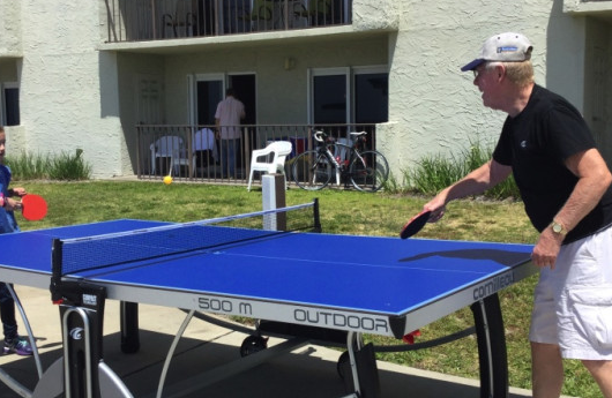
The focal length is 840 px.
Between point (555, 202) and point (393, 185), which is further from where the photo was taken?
point (393, 185)

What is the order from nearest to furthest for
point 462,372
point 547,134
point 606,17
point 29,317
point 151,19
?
point 547,134 → point 462,372 → point 29,317 → point 606,17 → point 151,19

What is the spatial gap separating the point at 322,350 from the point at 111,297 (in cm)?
265

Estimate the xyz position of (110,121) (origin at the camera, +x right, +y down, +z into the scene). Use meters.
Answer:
(-4.43, -1.75, 19.01)

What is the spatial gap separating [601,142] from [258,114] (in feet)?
24.4

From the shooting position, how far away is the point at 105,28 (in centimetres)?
1875

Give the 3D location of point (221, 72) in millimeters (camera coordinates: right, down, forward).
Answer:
(-1930, -2886, 19156)

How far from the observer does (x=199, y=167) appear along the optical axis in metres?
18.4

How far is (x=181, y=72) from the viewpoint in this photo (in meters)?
19.8

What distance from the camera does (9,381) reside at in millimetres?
4659

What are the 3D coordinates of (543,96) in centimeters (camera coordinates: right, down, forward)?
(107, -46, 383)

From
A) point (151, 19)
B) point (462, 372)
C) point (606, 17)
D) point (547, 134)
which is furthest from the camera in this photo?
point (151, 19)

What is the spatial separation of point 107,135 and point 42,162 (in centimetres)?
197

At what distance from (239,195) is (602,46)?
6699 millimetres

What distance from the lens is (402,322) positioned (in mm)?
3063

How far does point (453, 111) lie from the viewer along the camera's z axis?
14.7 m

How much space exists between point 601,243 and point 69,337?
2485 mm

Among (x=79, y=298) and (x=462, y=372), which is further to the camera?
(x=462, y=372)

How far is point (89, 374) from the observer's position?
3.99 meters

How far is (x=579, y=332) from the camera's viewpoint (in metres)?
3.65

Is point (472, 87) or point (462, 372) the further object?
point (472, 87)

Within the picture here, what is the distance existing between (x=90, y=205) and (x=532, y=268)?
10.1 metres

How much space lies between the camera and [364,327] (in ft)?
10.3
